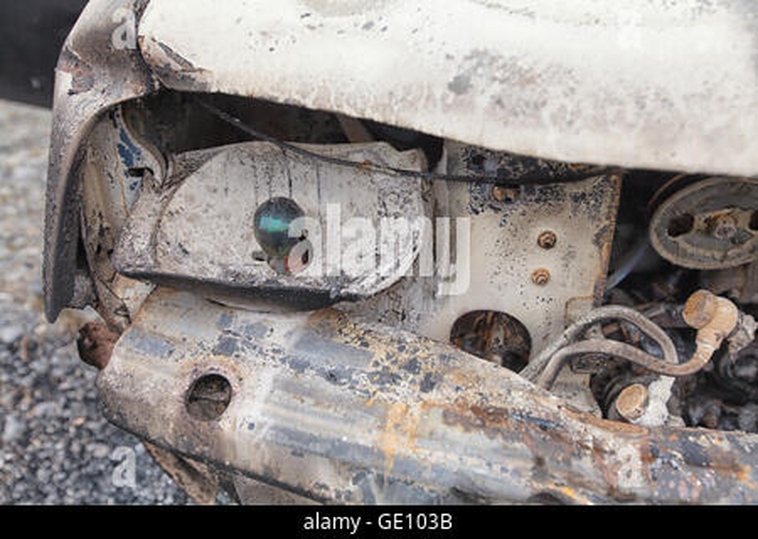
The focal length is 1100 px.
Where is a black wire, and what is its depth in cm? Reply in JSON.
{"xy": [393, 170], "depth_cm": 109.9}
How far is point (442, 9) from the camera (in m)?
0.964
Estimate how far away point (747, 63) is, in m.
0.898
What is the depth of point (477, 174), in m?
1.109
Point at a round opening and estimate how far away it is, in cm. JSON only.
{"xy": [492, 337], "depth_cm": 119.3}
